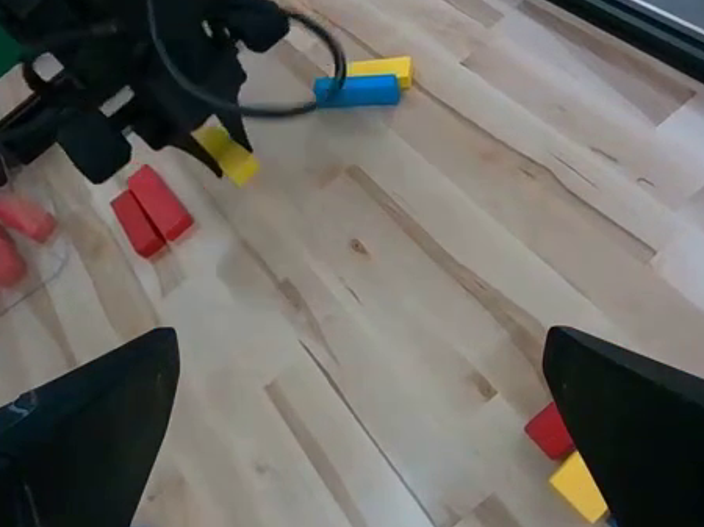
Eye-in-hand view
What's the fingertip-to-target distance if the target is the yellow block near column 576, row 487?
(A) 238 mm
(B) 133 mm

A

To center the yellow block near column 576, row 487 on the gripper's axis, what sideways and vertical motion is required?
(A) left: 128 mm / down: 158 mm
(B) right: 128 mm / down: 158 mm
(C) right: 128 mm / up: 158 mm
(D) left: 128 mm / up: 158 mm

B

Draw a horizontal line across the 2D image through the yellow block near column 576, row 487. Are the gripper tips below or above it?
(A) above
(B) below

A

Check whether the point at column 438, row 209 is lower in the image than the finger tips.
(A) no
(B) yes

A

